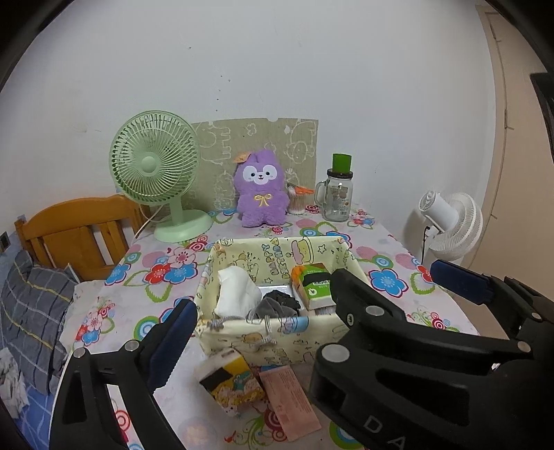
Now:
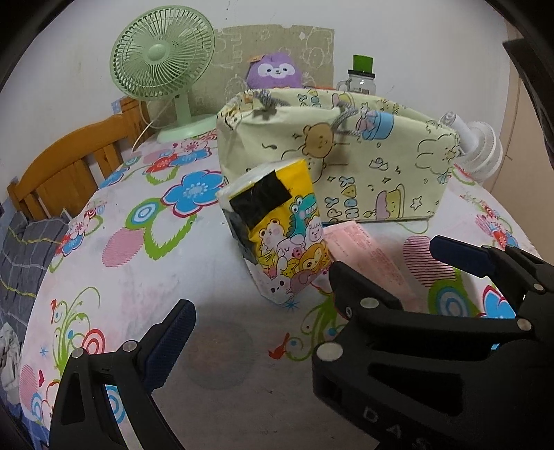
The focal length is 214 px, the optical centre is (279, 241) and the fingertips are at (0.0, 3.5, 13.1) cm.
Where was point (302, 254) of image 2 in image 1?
[242, 397]
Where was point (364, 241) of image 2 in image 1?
[290, 382]
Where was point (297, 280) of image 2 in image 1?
[241, 406]
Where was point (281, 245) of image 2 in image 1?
[230, 393]
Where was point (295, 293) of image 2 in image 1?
[241, 411]
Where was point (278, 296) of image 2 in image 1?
[229, 413]
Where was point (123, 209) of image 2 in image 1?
[130, 319]
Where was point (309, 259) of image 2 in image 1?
[247, 397]
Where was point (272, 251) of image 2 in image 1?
[224, 397]
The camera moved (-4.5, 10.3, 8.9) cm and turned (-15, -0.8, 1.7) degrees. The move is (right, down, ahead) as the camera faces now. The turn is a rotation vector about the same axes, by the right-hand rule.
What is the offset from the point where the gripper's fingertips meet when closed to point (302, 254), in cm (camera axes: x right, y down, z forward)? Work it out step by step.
Same point in image 1: (242, 397)
Lens distortion: too large to triangulate
Depth by eye ≈ 12.4 cm
Right of the camera = (x - centre x) · depth / focal length = (302 - 279) · 12.4 / 214 = 1.3 cm
Down from the camera = (y - centre y) · depth / focal length = (254 - 241) · 12.4 / 214 = 0.8 cm
Offset = (right, down, depth) - fingertips = (1.3, 0.8, 12.4) - (0.0, 3.5, 13.1) = (1.3, -2.7, -0.7) cm
Between the fingers? no
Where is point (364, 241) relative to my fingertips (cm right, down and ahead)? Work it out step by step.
Same point in image 1: (290, 382)
Lens distortion: too large to triangulate
Depth by eye ≈ 15.4 cm
Right of the camera ≈ 6.5 cm
Down from the camera ≈ 0.0 cm
Offset = (right, down, depth) - fingertips = (6.5, 0.0, 15.4) - (0.0, 3.5, 13.1) = (6.5, -3.5, 2.3) cm
Between the fingers? no
